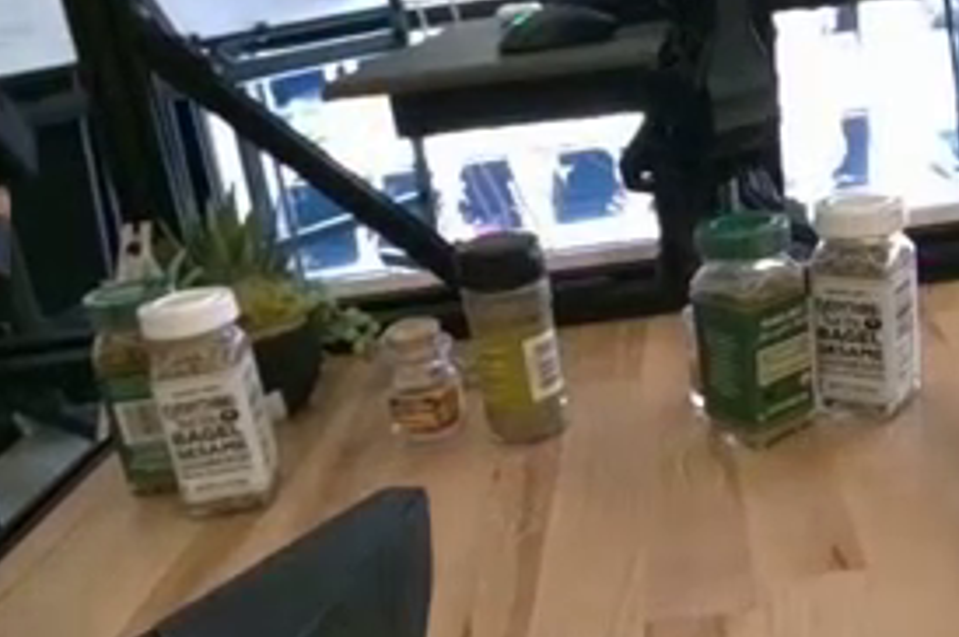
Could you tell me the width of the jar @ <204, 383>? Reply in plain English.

4.9 centimeters

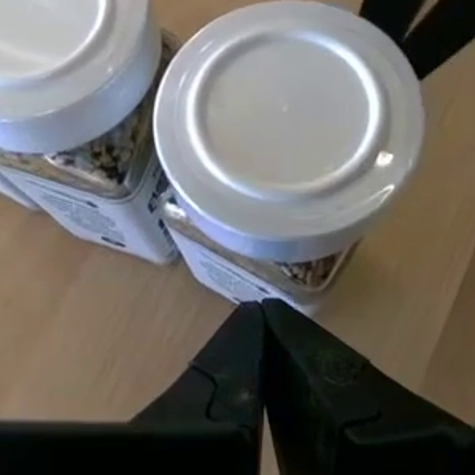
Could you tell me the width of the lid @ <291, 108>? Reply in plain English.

4.2 centimeters

